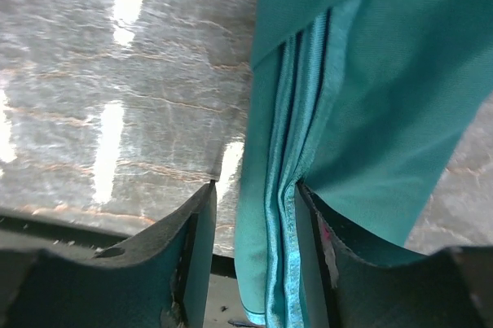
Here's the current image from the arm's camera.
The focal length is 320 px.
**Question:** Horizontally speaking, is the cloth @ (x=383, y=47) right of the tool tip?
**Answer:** Yes

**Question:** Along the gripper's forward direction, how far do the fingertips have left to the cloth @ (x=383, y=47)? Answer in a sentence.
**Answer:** The cloth @ (x=383, y=47) lies ahead of the gripper tips, along the gripper axis, by 1.5 centimetres.

